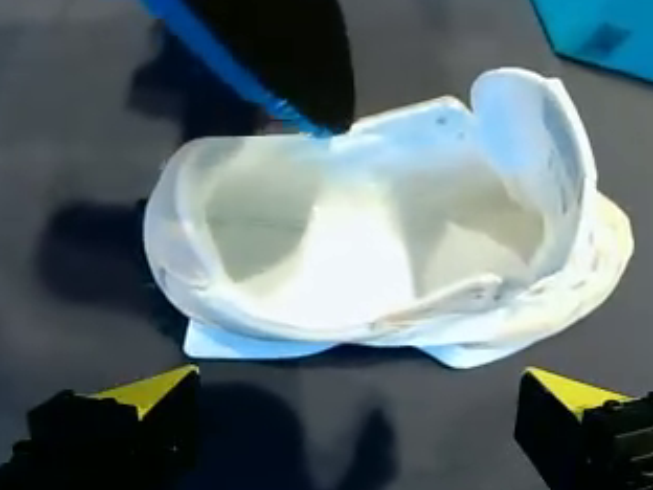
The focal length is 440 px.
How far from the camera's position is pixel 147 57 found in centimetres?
27.9

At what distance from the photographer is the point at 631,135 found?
13.72 inches

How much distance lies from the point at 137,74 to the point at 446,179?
0.732 ft

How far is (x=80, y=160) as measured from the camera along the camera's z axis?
249 millimetres

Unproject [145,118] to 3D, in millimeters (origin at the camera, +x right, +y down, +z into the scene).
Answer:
(-120, -81, 265)

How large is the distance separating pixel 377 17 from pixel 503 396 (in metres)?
0.302

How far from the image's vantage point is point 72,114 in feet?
0.840

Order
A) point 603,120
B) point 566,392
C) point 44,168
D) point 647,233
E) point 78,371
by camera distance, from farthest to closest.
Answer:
point 603,120
point 647,233
point 44,168
point 78,371
point 566,392

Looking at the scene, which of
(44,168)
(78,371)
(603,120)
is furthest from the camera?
(603,120)

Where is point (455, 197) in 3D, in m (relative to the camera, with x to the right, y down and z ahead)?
(0.062, -0.022, 0.204)

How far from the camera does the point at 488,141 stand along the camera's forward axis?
16.7cm

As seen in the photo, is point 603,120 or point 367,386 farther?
point 603,120

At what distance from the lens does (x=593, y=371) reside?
0.873 ft

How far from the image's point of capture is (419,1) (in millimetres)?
344

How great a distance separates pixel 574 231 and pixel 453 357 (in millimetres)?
143

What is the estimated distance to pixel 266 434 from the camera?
0.732 feet

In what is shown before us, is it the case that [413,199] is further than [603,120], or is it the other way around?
[603,120]

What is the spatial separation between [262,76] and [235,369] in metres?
0.189

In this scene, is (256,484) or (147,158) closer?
(256,484)

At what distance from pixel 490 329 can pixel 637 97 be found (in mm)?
361

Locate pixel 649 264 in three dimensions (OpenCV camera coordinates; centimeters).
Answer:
(27.5, 2.2, 30.5)

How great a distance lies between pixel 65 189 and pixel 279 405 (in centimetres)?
18.3

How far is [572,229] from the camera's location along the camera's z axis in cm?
12.0
